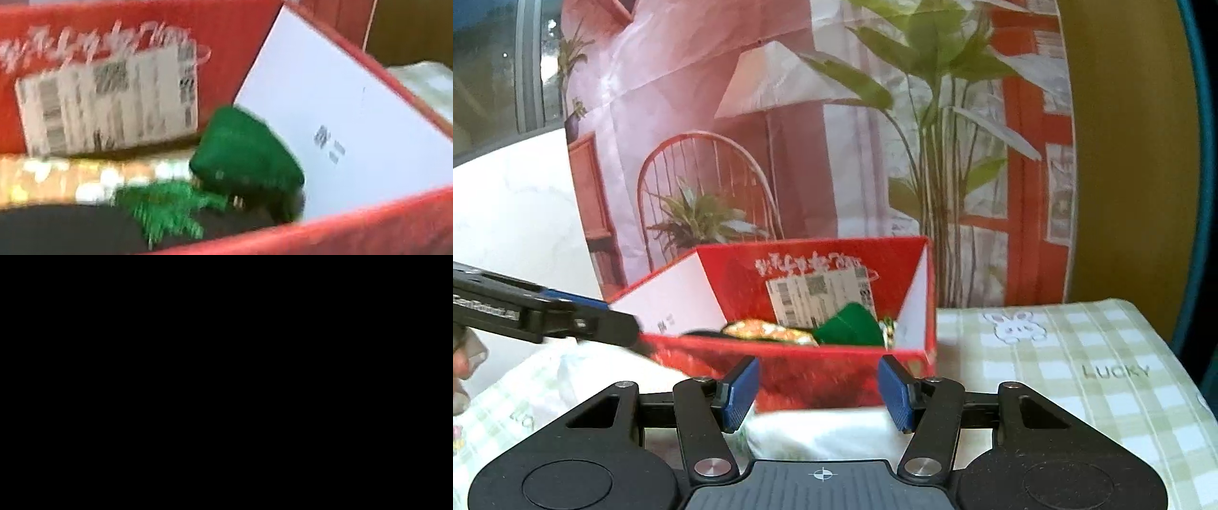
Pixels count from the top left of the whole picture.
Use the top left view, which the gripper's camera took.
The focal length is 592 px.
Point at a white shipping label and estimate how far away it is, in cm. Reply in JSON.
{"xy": [109, 101], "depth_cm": 40.0}
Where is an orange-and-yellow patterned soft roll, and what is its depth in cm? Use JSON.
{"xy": [61, 184], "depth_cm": 36.5}
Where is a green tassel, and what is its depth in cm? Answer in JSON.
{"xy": [164, 210], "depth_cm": 29.4}
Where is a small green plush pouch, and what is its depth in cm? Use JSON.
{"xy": [247, 152], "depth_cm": 34.0}
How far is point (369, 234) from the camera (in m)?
0.224
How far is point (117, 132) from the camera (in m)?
0.415
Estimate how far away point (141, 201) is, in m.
0.302
